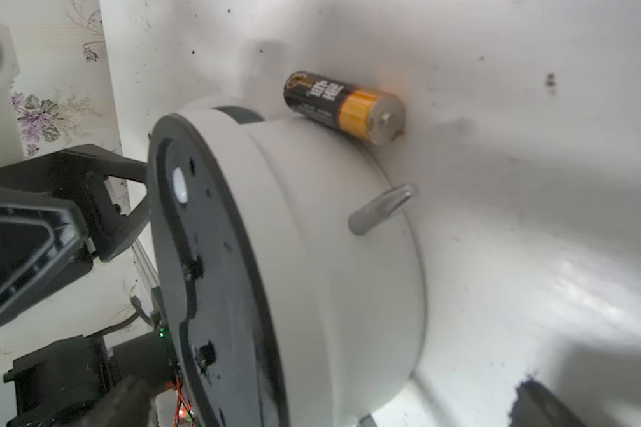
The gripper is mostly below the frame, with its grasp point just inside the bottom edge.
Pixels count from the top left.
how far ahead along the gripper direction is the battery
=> about 48 mm
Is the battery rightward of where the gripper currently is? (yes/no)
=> yes
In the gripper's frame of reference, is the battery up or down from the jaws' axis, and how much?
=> up: 46 mm
